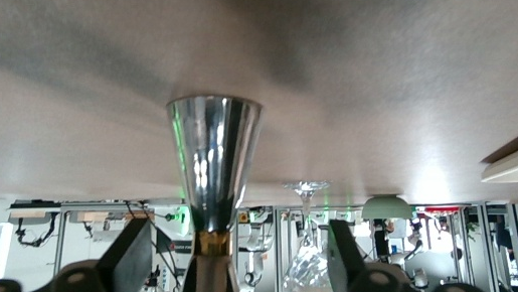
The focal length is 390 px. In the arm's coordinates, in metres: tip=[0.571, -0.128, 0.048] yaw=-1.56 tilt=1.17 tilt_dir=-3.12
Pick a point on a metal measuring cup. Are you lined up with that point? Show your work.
Metal measuring cup: at (214, 148)
Where the gripper would land, going straight down: (236, 121)
Error right in the picture ≈ -0.006 m
Error up in the picture ≈ 0.034 m, ignoring height (the point only appears below the landing spot because of the viewpoint)
Picture right, in the arm's axes = (cos(yaw), sin(yaw)) = (cos(-1.56), sin(-1.56)) = (0.011, -1.000)
Picture up, in the arm's axes = (-sin(yaw), cos(yaw)) = (1.000, 0.011)
Move = error right * picture right + error up * picture up = -0.006 * (0.011, -1.000) + 0.034 * (1.000, 0.011) = (0.034, 0.006) m
Goal = tip + move = (0.571, -0.128) + (0.034, 0.006) = (0.605, -0.122) m
Length of the move = sqrt(0.034^2 + 0.006^2) = 0.035 m
Lined up (within 0.02 m)? 0.035 >= 0.02, so no
